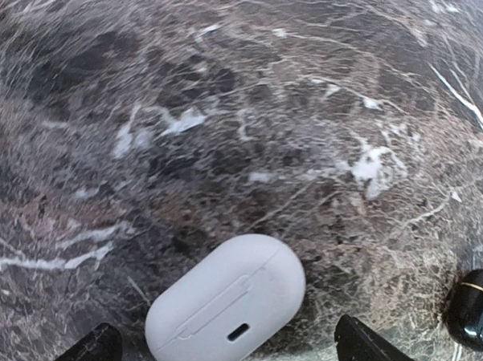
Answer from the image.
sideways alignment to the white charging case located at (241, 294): right: 0.4 cm
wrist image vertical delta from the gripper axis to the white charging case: up: 2.0 cm
